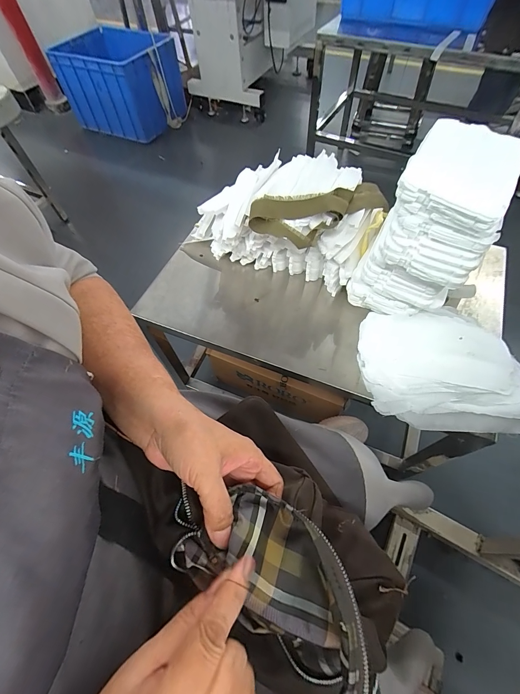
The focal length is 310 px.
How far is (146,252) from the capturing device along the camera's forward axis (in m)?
1.624

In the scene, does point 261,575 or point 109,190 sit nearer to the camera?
point 261,575

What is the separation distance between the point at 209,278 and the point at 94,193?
1.380m

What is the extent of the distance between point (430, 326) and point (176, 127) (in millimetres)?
1993

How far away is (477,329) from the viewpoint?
554 millimetres

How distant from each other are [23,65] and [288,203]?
230.0cm

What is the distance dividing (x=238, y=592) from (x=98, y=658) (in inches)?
4.15

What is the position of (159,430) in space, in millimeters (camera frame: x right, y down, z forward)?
(-79, 66, 246)

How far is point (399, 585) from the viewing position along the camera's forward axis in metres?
0.257

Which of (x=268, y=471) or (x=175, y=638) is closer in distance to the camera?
(x=175, y=638)

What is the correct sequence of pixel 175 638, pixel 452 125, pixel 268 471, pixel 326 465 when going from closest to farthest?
1. pixel 175 638
2. pixel 268 471
3. pixel 326 465
4. pixel 452 125

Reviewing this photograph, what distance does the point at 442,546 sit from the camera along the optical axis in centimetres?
82.8

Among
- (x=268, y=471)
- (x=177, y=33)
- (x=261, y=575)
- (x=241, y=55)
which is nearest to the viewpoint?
(x=261, y=575)

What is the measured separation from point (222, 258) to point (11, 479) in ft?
2.011

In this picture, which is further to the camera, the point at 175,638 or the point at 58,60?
the point at 58,60

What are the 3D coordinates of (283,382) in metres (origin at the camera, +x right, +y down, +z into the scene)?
(0.066, 0.100, 0.864)

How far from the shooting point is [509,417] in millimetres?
455

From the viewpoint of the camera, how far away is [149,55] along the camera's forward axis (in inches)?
60.89

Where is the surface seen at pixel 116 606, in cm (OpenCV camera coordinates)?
(-10.1, 18.3, 21.9)

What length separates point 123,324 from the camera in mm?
309

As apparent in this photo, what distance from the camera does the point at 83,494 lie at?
7.54 inches

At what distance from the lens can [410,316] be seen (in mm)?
565

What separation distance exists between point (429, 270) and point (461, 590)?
79.7cm
